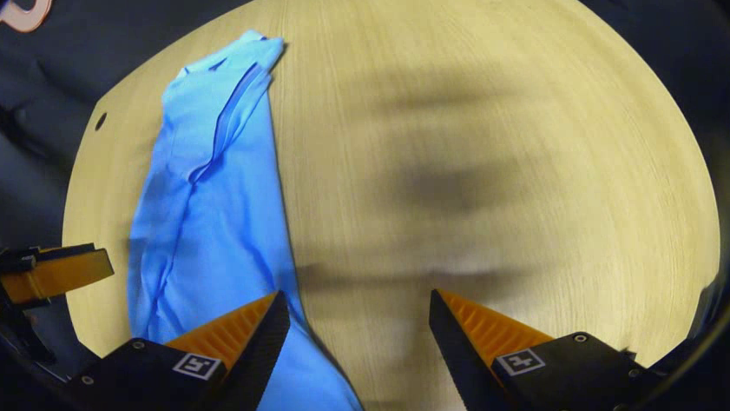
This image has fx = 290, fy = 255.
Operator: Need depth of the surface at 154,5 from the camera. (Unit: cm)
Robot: Depth: 27 cm.
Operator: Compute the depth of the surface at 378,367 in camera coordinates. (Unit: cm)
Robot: The camera is 17 cm from the surface at 378,367.
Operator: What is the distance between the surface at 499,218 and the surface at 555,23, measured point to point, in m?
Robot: Roughly 0.29 m.
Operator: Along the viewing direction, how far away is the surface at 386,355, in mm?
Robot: Somewhere near 173 mm.
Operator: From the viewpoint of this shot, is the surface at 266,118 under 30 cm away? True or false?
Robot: True.
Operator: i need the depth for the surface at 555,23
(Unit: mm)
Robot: The camera is 202 mm from the surface at 555,23.
